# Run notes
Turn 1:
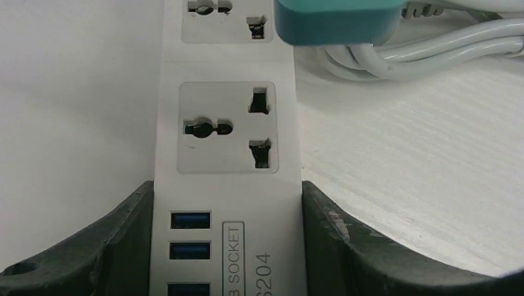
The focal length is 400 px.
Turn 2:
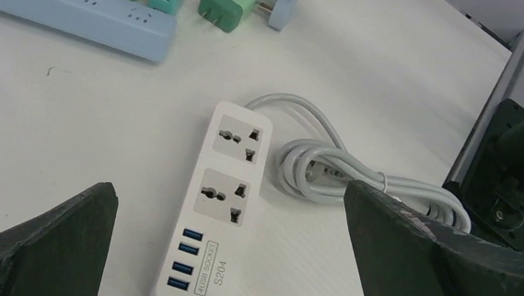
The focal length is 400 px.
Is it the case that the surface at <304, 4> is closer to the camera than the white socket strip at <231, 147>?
no
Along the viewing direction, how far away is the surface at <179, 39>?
about 36.5 centimeters
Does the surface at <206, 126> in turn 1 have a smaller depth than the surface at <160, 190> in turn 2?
yes
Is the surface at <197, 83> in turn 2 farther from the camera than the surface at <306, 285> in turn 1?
yes
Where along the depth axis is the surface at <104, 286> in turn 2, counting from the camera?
about 24.2 centimeters
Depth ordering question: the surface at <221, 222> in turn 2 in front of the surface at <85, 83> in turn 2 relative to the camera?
yes
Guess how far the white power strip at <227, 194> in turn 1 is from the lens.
about 12.7 centimeters
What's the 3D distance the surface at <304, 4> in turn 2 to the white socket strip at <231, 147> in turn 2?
about 24.8 centimeters
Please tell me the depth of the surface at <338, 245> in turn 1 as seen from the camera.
about 9.2 centimeters
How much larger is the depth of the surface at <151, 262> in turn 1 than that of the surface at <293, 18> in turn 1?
about 3.7 centimeters
